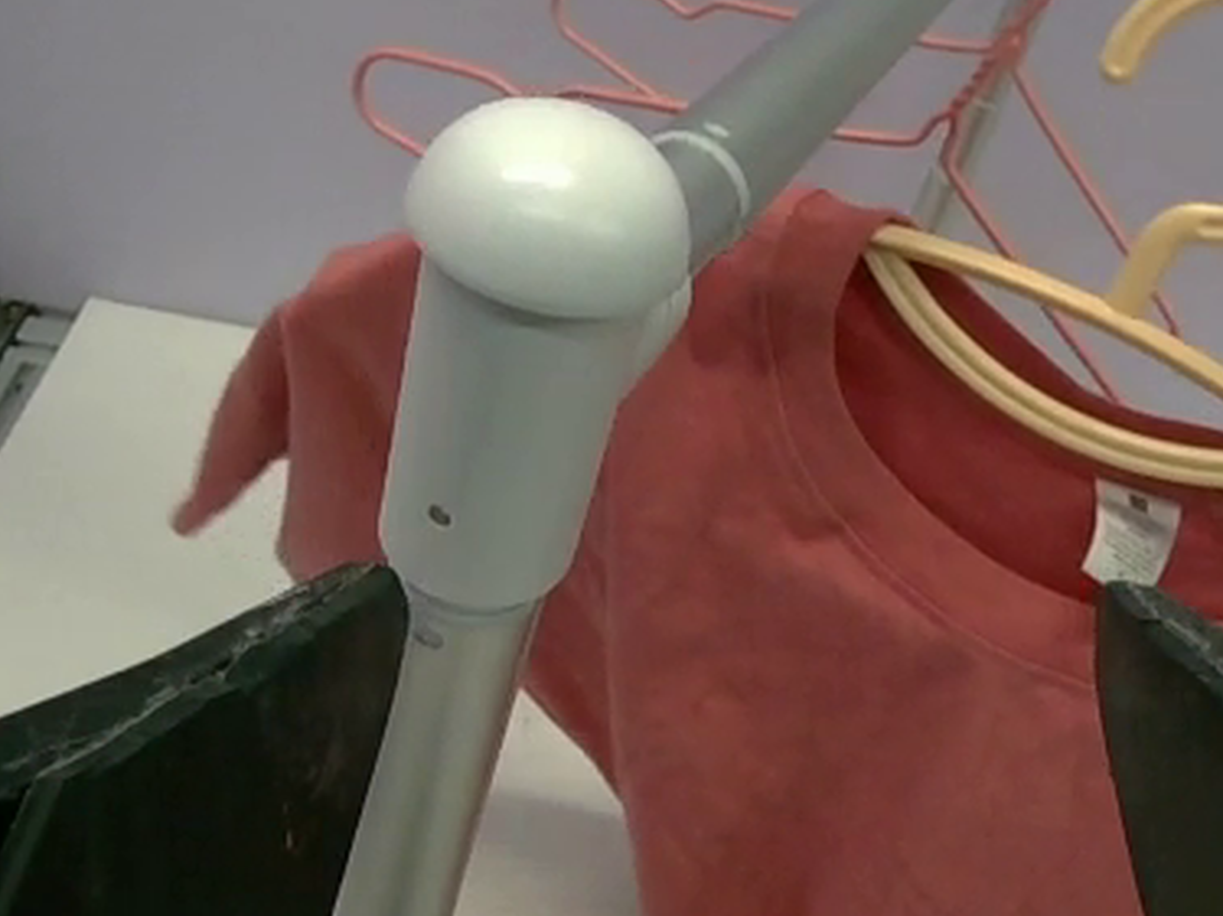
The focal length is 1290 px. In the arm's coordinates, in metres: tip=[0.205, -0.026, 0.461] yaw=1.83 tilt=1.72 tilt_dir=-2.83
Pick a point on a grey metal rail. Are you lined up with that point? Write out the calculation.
Grey metal rail: pixel (839, 30)
Where the gripper would land, going straight down: below the image
Error right in the image ≈ 0.005 m
Error up in the image ≈ 0.118 m
Image right, in the arm's axes = (cos(yaw), sin(yaw)) = (cos(1.83), sin(1.83)) = (-0.256, 0.967)
Image up, in the arm's axes = (-sin(yaw), cos(yaw)) = (-0.967, -0.256)
Move = error right × image right + error up × image up = 0.005 × (-0.256, 0.967) + 0.118 × (-0.967, -0.256) = (-0.115, -0.025) m
Goal = tip + move = (0.205, -0.026) + (-0.115, -0.025) = (0.090, -0.051) m
Distance to move = √((-0.115)² + (-0.025)²) = 0.118 m
Lined up (within 0.02 m)? 0.118 ≥ 0.02, so no
